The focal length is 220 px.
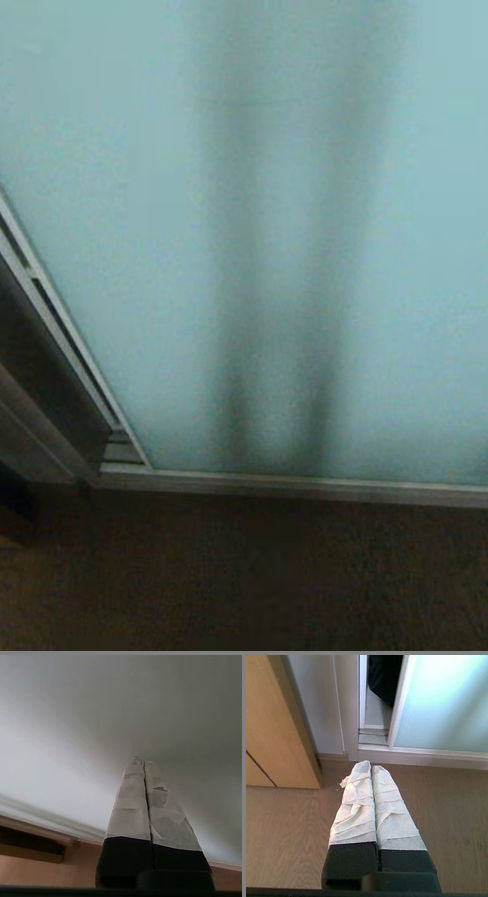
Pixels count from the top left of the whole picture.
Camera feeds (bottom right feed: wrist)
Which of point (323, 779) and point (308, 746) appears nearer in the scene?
point (308, 746)

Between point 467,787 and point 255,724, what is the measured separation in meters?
0.680

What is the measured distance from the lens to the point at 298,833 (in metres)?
0.670

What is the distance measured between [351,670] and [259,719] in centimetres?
21.2

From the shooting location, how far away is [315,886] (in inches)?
23.77

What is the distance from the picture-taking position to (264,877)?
24.01 inches

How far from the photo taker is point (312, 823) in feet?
2.254

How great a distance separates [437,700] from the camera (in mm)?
549

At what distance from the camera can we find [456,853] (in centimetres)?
67.3

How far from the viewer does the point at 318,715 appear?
21.91 inches

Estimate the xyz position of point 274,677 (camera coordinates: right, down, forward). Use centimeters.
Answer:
(-14.0, -14.9, 31.8)

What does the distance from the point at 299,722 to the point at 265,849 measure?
428 millimetres

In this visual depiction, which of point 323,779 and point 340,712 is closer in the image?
point 340,712

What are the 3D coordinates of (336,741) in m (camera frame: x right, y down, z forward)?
(-0.095, -0.106, 0.666)

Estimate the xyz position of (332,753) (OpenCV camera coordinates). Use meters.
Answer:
(-0.117, -0.074, 0.723)

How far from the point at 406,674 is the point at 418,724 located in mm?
181

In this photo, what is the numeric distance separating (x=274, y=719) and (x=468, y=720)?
496 millimetres

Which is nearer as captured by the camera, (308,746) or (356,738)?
(308,746)

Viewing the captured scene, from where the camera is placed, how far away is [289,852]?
0.645 meters

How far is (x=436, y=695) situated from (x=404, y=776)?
0.310 m

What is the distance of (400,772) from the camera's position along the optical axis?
0.782 meters
